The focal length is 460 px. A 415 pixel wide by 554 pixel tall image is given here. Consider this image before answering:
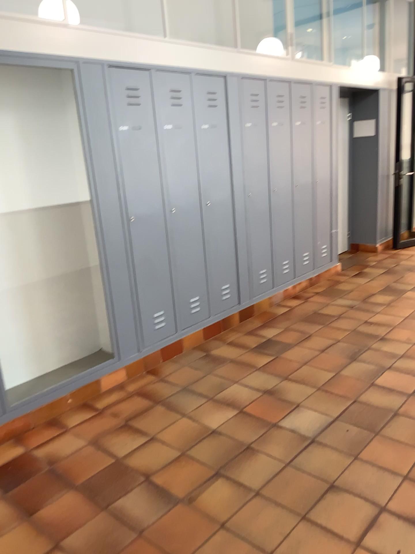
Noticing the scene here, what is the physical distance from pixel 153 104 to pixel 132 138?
1.08ft

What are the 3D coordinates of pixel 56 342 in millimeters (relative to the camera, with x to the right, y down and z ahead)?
(-1107, 522, 3389)

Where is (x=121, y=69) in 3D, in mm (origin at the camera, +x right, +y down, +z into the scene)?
(-571, -1344, 3072)

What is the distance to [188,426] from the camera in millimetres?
2764

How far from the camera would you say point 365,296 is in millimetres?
4781

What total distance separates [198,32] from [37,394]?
337 centimetres

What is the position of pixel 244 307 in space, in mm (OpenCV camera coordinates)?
(365, 352, 4461)

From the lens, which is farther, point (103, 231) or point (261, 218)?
point (261, 218)

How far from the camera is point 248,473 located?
2311 millimetres

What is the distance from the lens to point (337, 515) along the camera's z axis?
2012 mm

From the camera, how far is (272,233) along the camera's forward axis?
15.3 feet

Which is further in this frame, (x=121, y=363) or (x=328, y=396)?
(x=121, y=363)

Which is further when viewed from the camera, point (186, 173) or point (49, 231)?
point (186, 173)

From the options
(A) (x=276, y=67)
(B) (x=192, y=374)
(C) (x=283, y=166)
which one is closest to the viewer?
(B) (x=192, y=374)

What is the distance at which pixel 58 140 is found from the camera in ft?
10.4

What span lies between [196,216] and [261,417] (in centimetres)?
172

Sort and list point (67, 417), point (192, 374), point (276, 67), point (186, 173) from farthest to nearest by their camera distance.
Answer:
1. point (276, 67)
2. point (186, 173)
3. point (192, 374)
4. point (67, 417)

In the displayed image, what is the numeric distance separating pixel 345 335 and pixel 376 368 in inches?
25.0

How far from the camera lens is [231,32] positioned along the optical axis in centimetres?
453

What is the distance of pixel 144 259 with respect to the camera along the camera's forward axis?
343cm

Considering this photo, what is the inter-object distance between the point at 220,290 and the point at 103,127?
69.4 inches

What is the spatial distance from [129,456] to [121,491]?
0.27 meters

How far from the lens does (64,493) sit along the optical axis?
89.4 inches
